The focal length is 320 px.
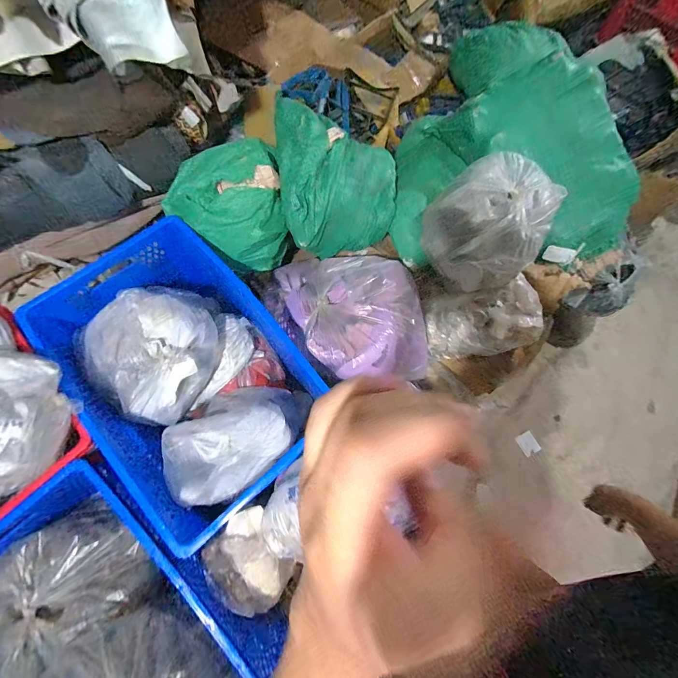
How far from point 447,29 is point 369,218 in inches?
46.72

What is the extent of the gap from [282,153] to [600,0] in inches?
59.29

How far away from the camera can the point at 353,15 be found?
64.43 inches

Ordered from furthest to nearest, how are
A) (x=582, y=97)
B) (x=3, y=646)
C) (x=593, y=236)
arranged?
(x=593, y=236)
(x=582, y=97)
(x=3, y=646)

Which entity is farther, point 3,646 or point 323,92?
point 323,92

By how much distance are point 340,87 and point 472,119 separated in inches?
22.40

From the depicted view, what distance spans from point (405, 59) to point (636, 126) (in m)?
1.02

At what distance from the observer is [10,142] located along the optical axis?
849 mm

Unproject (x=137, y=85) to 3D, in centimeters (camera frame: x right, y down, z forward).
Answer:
(-56.9, -71.4, 90.9)

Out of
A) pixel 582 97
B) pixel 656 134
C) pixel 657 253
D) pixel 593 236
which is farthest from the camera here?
pixel 657 253

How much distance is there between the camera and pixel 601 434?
1.53 metres

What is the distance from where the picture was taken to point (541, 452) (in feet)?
4.67

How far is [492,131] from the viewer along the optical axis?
3.639 feet

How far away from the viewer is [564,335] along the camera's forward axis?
1.57 metres

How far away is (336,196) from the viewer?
1.04 metres

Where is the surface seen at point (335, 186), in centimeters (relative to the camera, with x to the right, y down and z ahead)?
(-1.2, -48.6, 102.9)

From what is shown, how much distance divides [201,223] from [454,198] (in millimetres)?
783

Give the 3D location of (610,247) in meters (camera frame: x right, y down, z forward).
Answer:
(1.034, -0.348, 1.226)

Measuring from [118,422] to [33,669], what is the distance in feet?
1.76

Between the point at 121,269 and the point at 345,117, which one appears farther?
the point at 345,117

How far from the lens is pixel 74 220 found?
1.05 metres

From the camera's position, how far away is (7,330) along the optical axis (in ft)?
2.77

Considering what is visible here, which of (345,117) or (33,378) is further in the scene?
(345,117)
